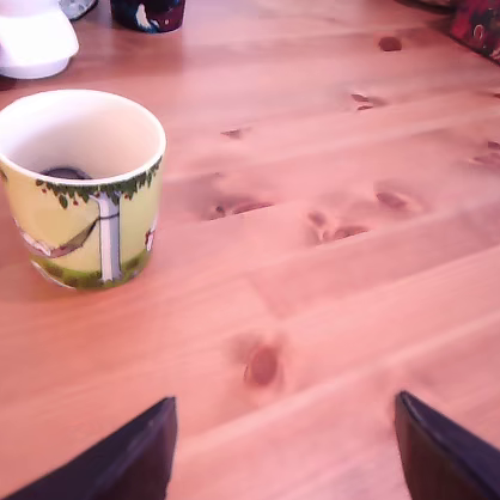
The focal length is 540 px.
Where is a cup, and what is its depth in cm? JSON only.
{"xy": [80, 184], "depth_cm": 24.5}
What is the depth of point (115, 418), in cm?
25.9
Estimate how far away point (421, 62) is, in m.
0.590
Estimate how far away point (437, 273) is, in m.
0.366
